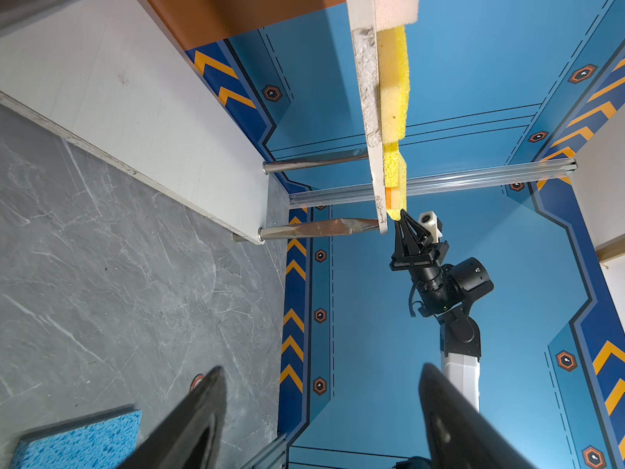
[request] What's the camera's distance to point column 159, row 291, in inches?
[reply] The camera is 16.2 inches from point column 159, row 291.
[request] What's the camera's distance to point column 537, row 371, in inches?
[reply] The camera is 26.7 inches from point column 537, row 371.
[request] What's the camera's distance to point column 399, row 204, in inches?
[reply] The camera is 15.3 inches from point column 399, row 204.
[request] What's the camera's distance to point column 331, row 272, in inches?
[reply] The camera is 36.9 inches from point column 331, row 272.
[request] What's the camera's distance to point column 215, row 132, in inches?
[reply] The camera is 18.5 inches from point column 215, row 132.
[request] What's the camera's distance to point column 280, row 97, in inches?
[reply] The camera is 24.8 inches from point column 280, row 97.
[request] depth of point column 329, row 183
Answer in inches.
[reply] Close to 38.4 inches.
